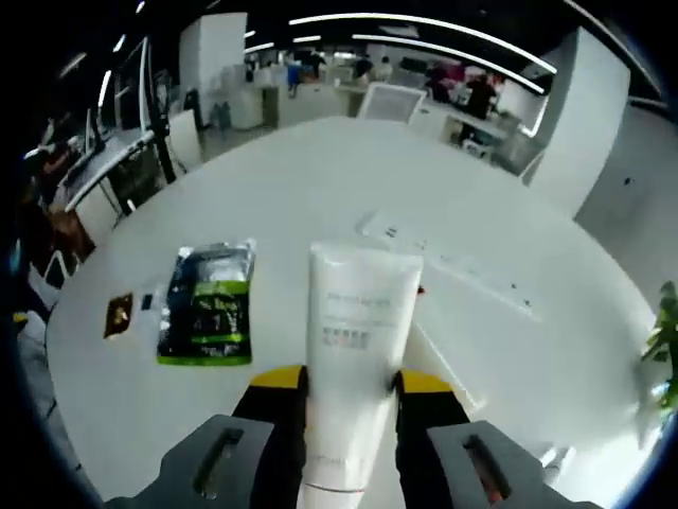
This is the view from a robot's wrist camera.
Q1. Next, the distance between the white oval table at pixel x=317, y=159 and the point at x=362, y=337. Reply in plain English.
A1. Straight line: 44.8 cm.

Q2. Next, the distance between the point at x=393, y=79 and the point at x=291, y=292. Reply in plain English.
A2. Straight line: 413.2 cm.

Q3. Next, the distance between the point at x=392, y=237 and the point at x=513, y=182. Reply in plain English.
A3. Straight line: 59.5 cm.

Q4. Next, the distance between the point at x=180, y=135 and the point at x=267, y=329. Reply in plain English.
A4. Straight line: 190.3 cm.

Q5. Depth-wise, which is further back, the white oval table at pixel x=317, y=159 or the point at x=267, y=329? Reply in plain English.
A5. The white oval table at pixel x=317, y=159, by depth.

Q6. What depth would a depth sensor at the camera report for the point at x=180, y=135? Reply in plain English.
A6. The point at x=180, y=135 sits about 114.3 cm away.

